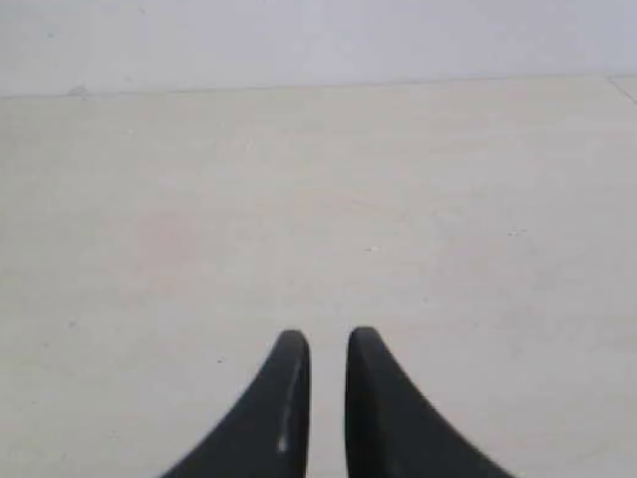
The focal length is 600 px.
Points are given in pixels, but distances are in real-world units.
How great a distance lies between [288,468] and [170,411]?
0.27 metres

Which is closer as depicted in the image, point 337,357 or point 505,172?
point 337,357

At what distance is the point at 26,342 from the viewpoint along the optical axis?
0.37m

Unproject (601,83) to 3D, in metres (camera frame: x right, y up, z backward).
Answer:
(0.319, 0.176, -0.667)

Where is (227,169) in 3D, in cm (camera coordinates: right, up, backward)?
(-8.1, 6.3, -53.4)

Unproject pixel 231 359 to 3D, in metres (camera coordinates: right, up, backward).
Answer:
(-0.051, -0.070, -0.356)

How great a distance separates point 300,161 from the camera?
541 millimetres

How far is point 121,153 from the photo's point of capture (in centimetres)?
56.2

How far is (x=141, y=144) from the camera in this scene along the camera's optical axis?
57.4 cm

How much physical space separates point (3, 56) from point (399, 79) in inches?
17.04

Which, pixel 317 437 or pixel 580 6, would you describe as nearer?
pixel 317 437

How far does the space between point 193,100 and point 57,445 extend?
0.43 m

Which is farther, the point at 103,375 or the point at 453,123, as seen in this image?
the point at 453,123

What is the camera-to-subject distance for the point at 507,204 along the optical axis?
47.8 cm

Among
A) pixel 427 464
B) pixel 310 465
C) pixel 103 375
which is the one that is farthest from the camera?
pixel 103 375

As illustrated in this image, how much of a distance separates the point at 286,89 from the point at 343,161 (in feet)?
0.59

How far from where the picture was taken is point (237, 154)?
1.819ft

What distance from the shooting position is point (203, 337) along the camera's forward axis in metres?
0.37

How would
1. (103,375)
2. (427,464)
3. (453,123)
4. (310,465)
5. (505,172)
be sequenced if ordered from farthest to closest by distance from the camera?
(453,123), (505,172), (103,375), (310,465), (427,464)

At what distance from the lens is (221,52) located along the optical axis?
651mm

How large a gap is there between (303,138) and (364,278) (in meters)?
0.21

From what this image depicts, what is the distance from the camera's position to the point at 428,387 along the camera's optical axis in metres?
0.34

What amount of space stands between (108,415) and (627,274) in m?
0.34
